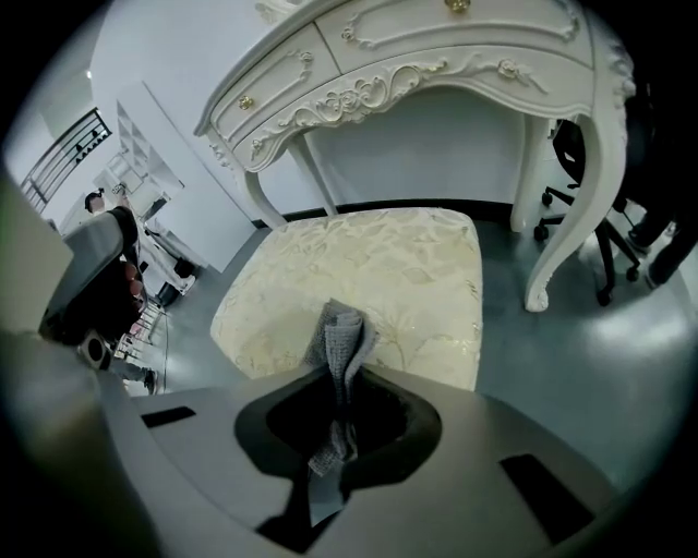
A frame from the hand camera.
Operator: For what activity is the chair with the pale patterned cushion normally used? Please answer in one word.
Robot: Sitting
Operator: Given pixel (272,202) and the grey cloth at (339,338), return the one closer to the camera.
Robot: grey cloth at (339,338)
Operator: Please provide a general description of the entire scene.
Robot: A gripper holds a crumpled grey cloth in front of a cream, floral-patterned cushion. Behind it stands an ornate white table with carved decoration and drawers, set against a pale wall. A black wheeled chair is on the right, while people and shelving are visible in the background on the left.
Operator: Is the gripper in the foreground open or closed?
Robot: Closed on a grey cloth
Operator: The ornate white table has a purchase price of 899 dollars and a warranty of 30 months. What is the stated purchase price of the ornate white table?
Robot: The stated purchase price of the table is 899 dollars.
